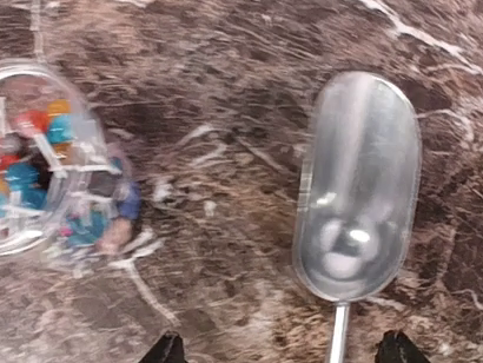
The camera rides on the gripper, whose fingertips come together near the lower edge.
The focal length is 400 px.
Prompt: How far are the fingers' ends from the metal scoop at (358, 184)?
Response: 0.117 meters

